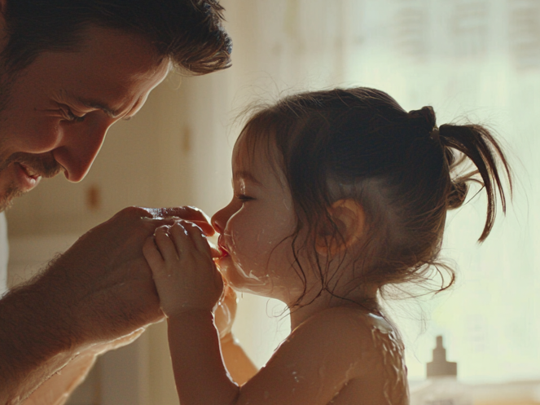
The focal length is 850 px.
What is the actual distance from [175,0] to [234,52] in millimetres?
878

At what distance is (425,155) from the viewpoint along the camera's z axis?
104 centimetres

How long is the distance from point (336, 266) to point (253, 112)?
23 centimetres

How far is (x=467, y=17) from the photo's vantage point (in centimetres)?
198

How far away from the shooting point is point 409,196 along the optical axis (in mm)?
1037

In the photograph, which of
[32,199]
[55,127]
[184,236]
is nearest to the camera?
[184,236]

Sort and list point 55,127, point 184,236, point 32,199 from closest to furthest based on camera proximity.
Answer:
point 184,236 < point 55,127 < point 32,199

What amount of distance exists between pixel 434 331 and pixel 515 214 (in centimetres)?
30

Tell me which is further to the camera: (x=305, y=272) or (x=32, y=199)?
(x=32, y=199)

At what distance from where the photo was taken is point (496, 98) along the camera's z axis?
197 cm

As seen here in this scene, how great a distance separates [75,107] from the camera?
1.10m

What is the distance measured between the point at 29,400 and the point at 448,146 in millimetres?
660

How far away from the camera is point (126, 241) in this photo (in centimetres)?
92

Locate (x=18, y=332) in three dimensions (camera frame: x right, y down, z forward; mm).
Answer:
(-250, 130, 821)

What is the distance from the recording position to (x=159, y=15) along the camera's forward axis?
109 cm

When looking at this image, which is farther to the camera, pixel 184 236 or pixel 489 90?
pixel 489 90

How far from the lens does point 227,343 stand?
1109 millimetres

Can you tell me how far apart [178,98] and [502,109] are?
0.72m

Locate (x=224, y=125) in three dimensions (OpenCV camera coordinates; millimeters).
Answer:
(-99, -164, 1834)

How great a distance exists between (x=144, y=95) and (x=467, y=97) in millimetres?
981

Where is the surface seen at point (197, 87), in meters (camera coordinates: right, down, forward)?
(-0.16, -0.24, 1.82)

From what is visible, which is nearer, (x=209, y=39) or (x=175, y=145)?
(x=209, y=39)

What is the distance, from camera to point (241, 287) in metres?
1.03
